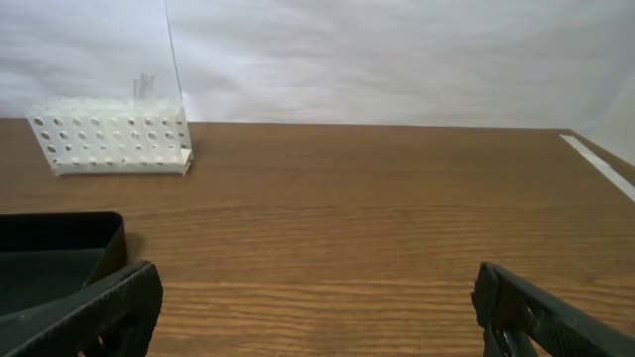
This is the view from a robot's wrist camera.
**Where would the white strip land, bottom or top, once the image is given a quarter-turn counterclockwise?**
top

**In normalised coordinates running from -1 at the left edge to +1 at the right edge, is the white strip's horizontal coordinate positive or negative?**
positive

